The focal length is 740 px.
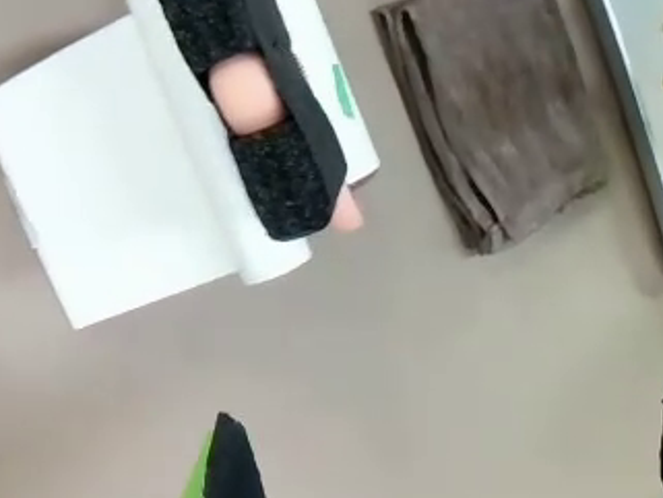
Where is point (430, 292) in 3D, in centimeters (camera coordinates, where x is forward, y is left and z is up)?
(41.9, -5.6, -2.5)

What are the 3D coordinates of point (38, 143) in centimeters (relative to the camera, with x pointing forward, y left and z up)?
(27.9, 11.7, 4.0)

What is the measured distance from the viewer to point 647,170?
55.5cm

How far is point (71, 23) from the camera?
307 mm

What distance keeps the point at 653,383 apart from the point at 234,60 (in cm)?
49.4

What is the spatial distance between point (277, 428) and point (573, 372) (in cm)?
23.7

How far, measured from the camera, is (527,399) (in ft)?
1.52

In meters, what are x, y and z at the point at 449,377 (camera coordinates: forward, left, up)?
(0.424, -0.067, -0.074)

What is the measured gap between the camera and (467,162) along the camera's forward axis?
16.88 inches

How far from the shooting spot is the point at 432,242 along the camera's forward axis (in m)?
0.42

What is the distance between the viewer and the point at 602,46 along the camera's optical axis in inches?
21.30

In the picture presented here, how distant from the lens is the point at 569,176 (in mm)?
480

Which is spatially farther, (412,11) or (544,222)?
(544,222)

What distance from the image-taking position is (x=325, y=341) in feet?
1.23

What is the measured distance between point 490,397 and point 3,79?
32.3 cm

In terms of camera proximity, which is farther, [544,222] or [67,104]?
[544,222]

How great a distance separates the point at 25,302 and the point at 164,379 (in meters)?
0.07

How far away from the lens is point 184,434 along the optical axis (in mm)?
327

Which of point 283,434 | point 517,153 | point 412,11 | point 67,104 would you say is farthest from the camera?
point 517,153

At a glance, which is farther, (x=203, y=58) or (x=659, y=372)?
(x=659, y=372)

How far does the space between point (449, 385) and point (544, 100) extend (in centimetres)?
20.2

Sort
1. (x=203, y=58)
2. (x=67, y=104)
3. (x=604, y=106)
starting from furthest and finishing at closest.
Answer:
(x=604, y=106) > (x=67, y=104) > (x=203, y=58)

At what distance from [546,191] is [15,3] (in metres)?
0.33
